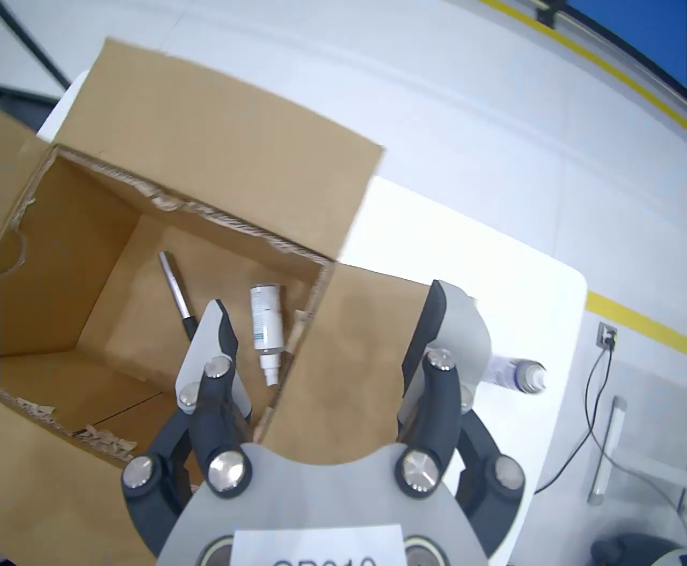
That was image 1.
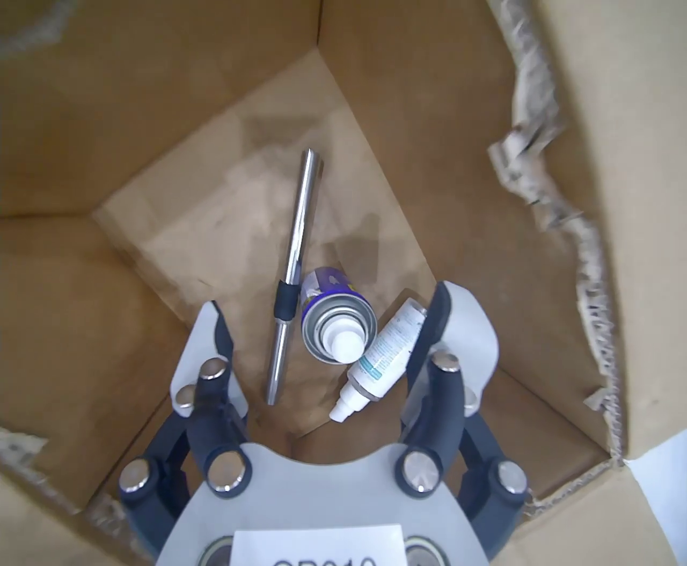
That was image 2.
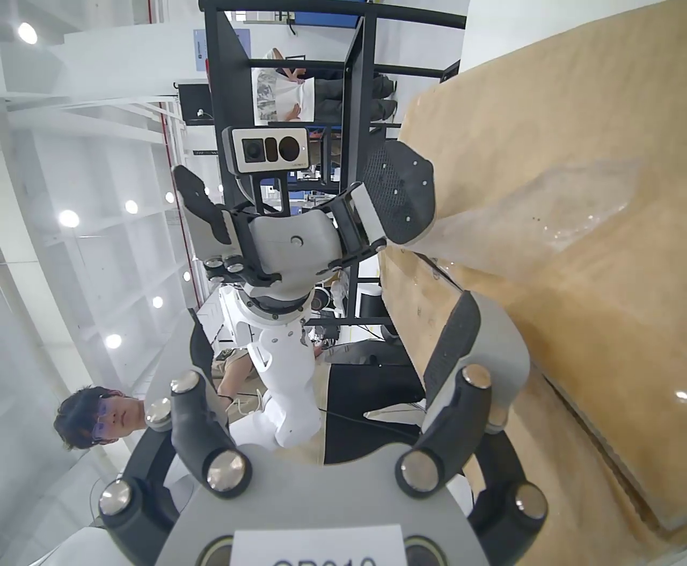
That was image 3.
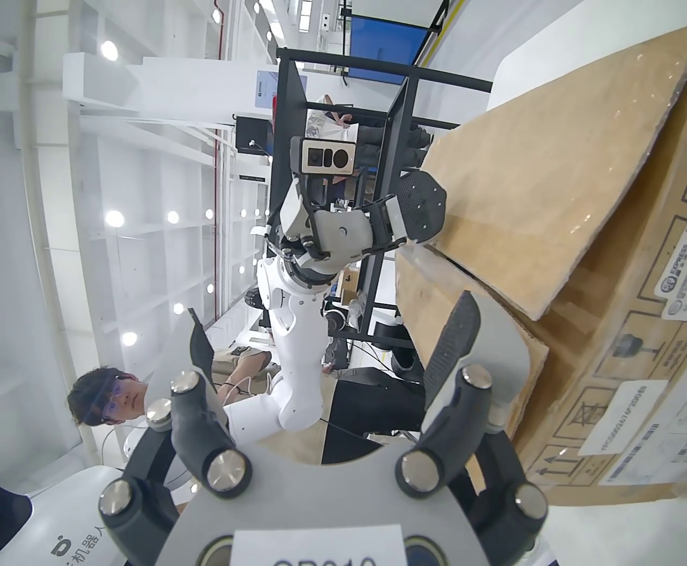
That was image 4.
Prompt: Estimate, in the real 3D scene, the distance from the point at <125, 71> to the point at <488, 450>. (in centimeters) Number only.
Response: 478.0

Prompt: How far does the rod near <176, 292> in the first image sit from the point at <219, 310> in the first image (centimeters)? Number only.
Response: 30.5

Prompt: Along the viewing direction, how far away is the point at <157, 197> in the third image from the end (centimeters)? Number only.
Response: 20.0

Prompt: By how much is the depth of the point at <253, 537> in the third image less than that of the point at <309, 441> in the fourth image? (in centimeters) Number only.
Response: 64.4

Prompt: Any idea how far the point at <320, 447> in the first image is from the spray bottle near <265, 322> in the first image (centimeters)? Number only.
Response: 18.0

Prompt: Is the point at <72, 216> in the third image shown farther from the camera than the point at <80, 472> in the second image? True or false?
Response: true

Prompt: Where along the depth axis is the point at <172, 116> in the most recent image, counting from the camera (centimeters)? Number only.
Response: 331.7

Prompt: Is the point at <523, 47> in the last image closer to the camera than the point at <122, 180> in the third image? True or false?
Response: true

